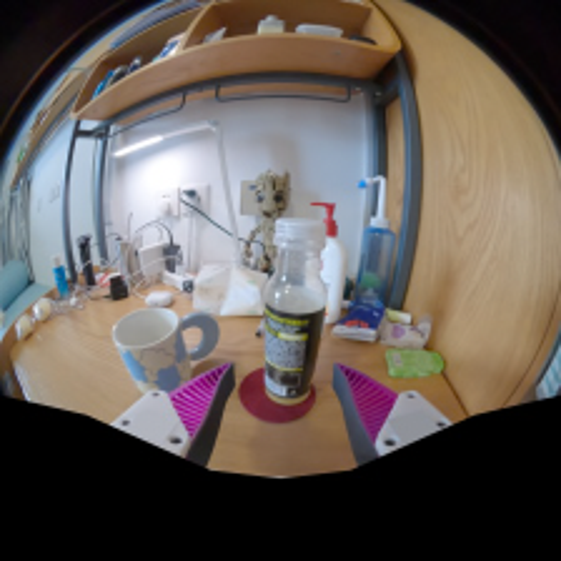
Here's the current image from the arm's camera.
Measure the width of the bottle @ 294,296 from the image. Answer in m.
0.046 m.
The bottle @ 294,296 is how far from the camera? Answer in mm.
167 mm.
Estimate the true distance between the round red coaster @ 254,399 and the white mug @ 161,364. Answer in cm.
10.8 cm.
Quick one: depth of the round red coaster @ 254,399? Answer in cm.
21.8 cm.
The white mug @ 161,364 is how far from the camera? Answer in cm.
18.2 cm.
